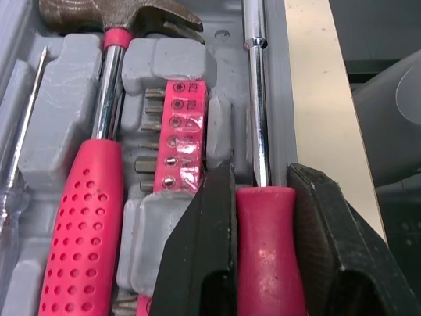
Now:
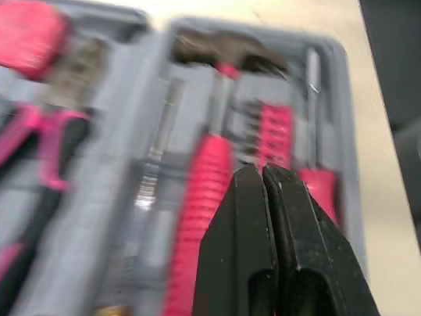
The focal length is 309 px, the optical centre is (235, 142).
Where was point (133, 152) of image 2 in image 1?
out of view
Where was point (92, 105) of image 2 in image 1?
out of view
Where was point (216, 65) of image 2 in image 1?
[101, 29]
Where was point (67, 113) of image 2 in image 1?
out of view
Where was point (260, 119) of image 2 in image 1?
[161, 103]
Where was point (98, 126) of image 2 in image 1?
out of view
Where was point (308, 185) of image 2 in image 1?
hidden
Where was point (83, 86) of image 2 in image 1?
out of view
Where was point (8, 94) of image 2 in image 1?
out of view
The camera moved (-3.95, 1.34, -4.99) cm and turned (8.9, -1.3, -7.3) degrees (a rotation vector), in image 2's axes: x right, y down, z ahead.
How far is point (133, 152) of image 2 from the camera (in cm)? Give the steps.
Match in image 1: out of view, so can't triangulate
Depth by eye ≈ 15.1 cm
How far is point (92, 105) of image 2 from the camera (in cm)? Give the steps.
Match in image 1: out of view, so can't triangulate
Depth by eye ≈ 17.1 cm
